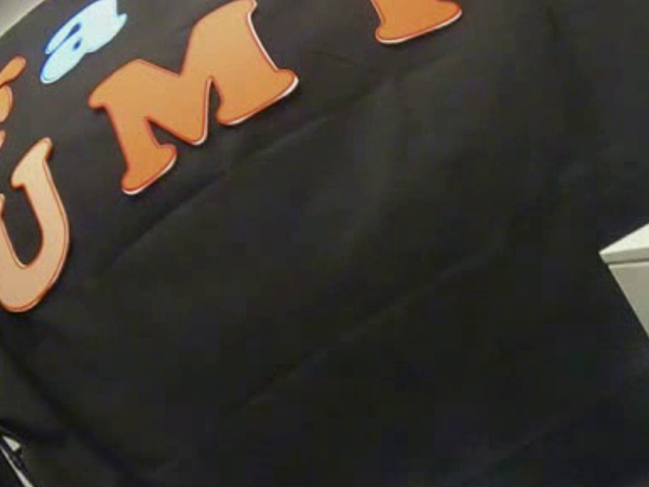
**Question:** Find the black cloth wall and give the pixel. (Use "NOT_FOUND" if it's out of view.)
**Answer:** <395, 263>

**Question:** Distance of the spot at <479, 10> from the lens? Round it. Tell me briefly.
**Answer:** Roughly 98 centimeters.

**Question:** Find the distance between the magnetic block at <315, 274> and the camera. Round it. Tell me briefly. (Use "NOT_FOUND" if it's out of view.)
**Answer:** NOT_FOUND

